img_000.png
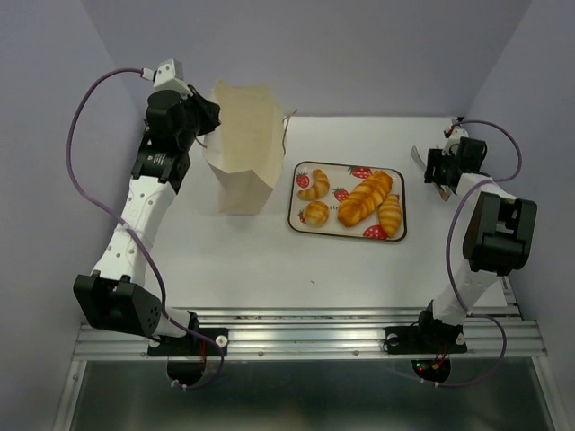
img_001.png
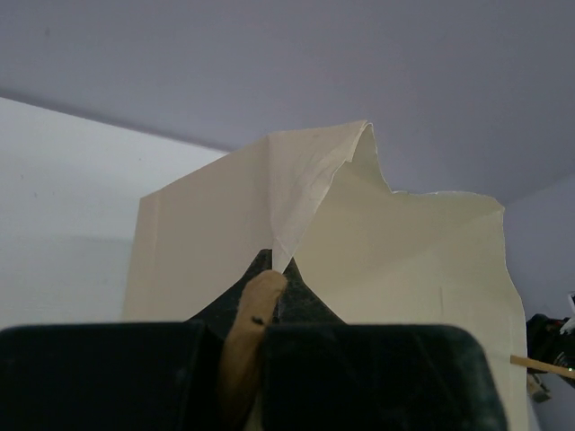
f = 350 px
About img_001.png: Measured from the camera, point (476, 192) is 821 mm away.
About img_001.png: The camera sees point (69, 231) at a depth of 443 mm.
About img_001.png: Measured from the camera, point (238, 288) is 103 mm away.
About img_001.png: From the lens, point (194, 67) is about 459 mm away.
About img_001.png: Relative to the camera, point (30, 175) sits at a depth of 448 mm.
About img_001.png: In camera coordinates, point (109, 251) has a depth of 456 mm.
